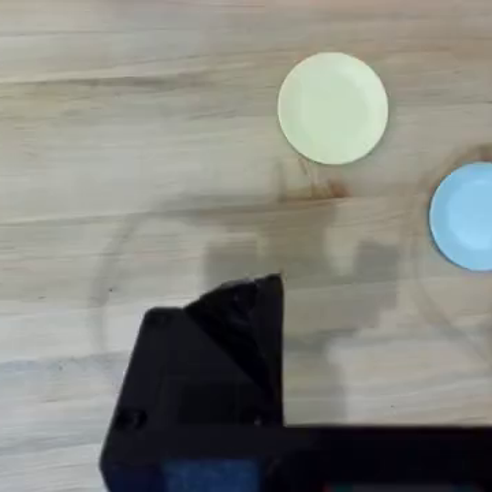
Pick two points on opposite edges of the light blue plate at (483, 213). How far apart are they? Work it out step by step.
Real span ≈ 11.3 cm
Edge pixels: (481, 163), (481, 269)
Span in the image = 269 − 163 = 106 px
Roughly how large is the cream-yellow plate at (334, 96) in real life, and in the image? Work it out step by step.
Real span ≈ 11.3 cm
Edge pixels: (332, 52), (332, 163)
Span in the image = 163 − 52 = 111 px
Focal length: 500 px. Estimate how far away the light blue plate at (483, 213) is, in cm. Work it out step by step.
Depth = focal length × real span ÷ span in the image = 500 × 11.3 ÷ 106 = 53.3 cm
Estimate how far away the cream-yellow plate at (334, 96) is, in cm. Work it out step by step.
Depth = focal length × real span ÷ span in the image = 500 × 11.3 ÷ 111 = 50.9 cm
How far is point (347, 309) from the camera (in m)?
0.525
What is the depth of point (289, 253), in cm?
51.8
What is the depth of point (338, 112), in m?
0.515
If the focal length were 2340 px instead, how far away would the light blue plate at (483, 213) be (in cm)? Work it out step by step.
Depth = focal length × real span ÷ span in the image = 2340 × 11.3 ÷ 106 = 249.5 cm
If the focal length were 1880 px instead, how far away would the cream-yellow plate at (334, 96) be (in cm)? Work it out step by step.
Depth = focal length × real span ÷ span in the image = 1880 × 11.3 ÷ 111 = 191.4 cm
